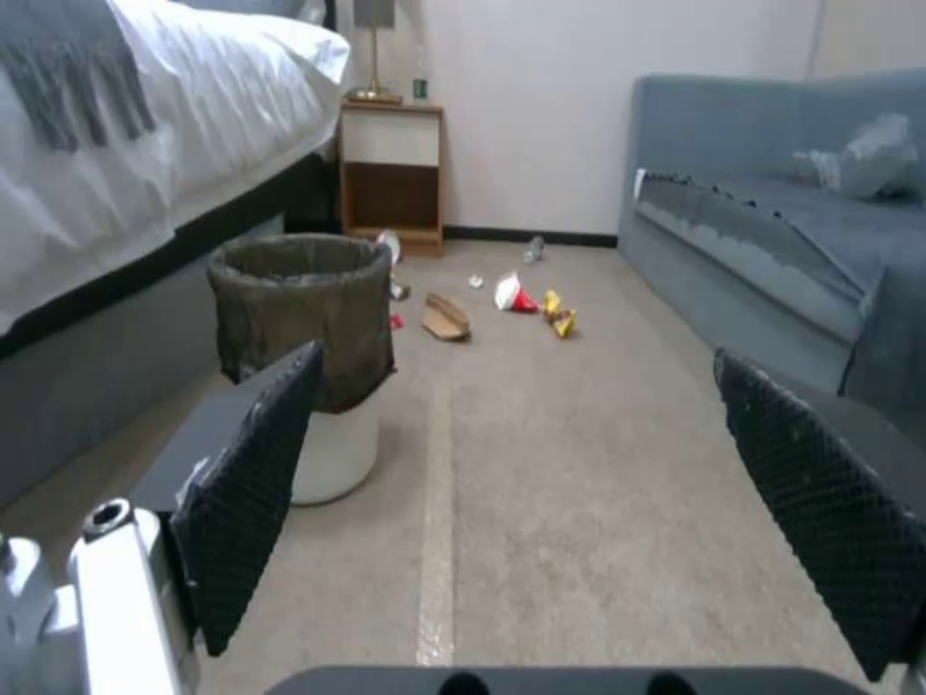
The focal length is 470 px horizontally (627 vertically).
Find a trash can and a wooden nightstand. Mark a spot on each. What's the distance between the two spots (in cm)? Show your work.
Trash can: at (290, 291), depth ≈ 55.9 cm
Wooden nightstand: at (391, 143), depth ≈ 169.9 cm
Difference in the image plane ≈ 51.2 cm
Depth difference = 169.9 - 55.9 = 114.0 cm
Distance = √(difference in the image plane² + depth difference²) = √(51.2² + 114.0²) = 125.0 cm
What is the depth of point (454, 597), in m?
0.55
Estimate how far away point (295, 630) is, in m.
0.51
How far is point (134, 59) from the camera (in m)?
0.68
